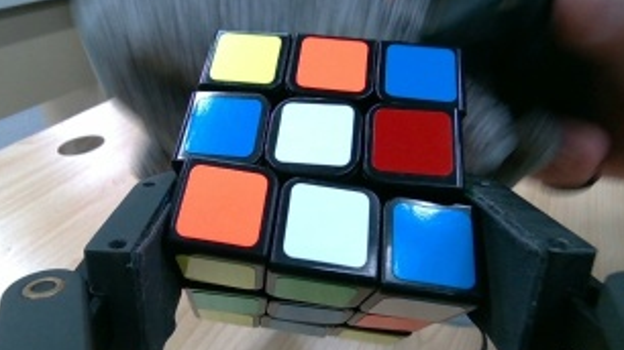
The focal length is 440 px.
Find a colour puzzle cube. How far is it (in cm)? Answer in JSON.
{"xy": [321, 237], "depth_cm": 8.6}
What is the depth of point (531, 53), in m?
0.133
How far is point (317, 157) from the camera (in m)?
0.094
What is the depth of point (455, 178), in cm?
9.2
